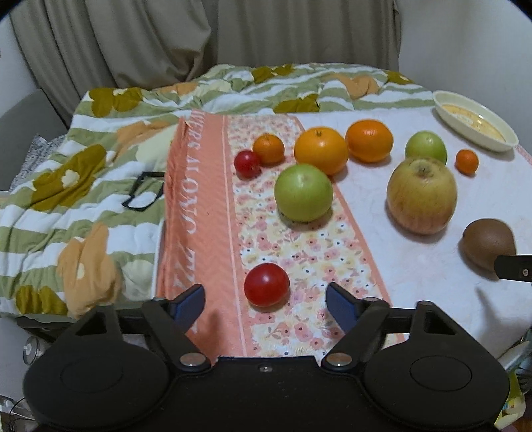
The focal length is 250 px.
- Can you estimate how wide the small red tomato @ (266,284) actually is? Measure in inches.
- 1.3 inches
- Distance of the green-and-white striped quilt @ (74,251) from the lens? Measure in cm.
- 49.0 centimeters
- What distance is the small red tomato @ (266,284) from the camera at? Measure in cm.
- 17.0 centimeters
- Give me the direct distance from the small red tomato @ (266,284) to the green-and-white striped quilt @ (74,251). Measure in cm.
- 58.1 centimeters
